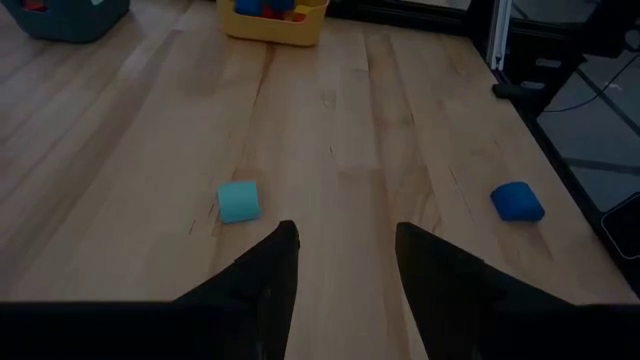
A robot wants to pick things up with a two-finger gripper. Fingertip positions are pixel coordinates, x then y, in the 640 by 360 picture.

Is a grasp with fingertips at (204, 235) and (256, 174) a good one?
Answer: Yes

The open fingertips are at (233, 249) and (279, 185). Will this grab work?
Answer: No

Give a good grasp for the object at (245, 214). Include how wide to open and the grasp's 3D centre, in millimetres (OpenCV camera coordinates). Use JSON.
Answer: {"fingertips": [[204, 208], [270, 200]], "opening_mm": 52, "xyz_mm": [-67, 17, 260]}

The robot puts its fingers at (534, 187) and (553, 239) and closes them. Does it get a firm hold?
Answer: No

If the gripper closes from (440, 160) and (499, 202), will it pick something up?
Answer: No

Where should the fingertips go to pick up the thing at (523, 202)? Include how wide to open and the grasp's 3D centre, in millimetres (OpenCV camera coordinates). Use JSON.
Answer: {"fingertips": [[484, 184], [549, 231]], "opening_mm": 66, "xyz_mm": [177, 22, 294]}

